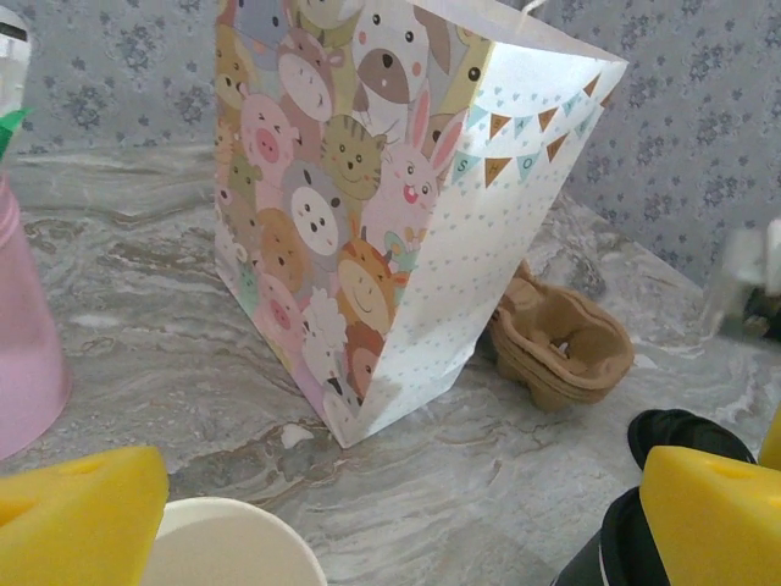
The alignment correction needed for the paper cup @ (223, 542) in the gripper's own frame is 6.7 cm left and 9.0 cm down.
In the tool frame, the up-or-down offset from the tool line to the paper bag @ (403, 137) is 4.2 cm up.
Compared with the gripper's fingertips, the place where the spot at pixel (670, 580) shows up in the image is lower.
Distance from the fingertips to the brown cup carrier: 38.1 cm.
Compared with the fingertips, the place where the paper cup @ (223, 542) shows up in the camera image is lower.
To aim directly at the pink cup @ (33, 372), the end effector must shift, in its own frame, down.
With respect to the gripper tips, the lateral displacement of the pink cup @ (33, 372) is 20.9 cm left.
